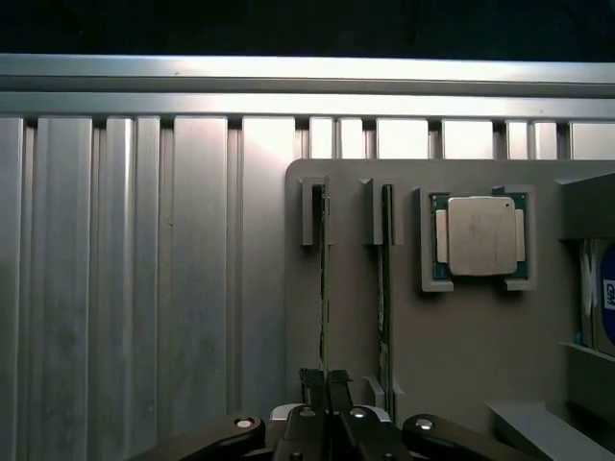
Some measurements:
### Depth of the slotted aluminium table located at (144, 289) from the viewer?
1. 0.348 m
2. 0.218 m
2

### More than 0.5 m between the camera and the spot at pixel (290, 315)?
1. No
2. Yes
1

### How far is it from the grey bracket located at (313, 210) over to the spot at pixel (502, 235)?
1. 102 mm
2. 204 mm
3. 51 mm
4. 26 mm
1

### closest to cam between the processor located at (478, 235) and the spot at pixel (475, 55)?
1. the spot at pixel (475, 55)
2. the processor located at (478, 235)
2

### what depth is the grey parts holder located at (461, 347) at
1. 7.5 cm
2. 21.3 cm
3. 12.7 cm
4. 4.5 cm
2

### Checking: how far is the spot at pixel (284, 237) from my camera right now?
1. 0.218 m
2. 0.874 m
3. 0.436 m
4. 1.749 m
1

